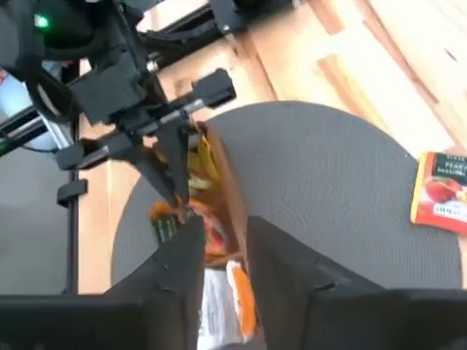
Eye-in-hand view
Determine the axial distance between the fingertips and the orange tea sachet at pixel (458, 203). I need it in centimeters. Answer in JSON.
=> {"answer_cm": 15.8}
